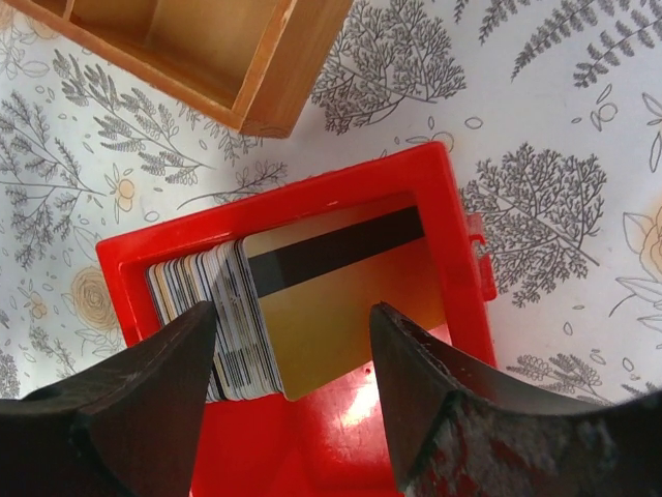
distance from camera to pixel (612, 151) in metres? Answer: 0.171 m
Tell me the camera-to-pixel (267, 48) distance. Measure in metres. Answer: 0.150 m
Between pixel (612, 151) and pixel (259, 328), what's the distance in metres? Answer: 0.143 m
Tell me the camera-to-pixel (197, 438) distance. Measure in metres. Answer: 0.116 m
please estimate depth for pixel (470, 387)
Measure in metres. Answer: 0.078 m
